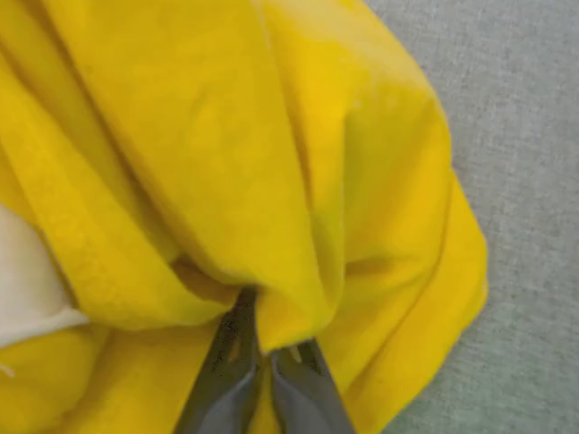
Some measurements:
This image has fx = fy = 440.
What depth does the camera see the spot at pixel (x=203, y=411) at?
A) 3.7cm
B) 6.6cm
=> B
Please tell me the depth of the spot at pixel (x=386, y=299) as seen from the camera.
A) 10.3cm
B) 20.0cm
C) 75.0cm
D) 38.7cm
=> A
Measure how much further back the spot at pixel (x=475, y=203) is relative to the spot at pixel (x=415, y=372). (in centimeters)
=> 2.6cm
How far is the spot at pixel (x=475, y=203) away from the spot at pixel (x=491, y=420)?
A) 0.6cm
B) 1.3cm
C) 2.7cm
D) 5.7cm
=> D
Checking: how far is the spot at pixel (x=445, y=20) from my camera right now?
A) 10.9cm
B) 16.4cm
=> B
